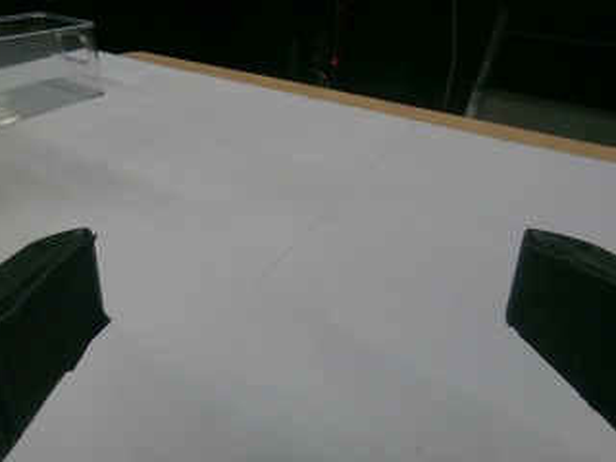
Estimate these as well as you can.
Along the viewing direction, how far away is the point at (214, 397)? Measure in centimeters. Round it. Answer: 16
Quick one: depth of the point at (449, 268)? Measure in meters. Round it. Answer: 0.24
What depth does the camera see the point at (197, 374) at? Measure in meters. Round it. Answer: 0.17
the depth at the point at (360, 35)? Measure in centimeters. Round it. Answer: 174
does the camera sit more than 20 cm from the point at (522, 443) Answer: No.
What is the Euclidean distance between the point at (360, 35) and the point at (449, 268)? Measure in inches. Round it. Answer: 67
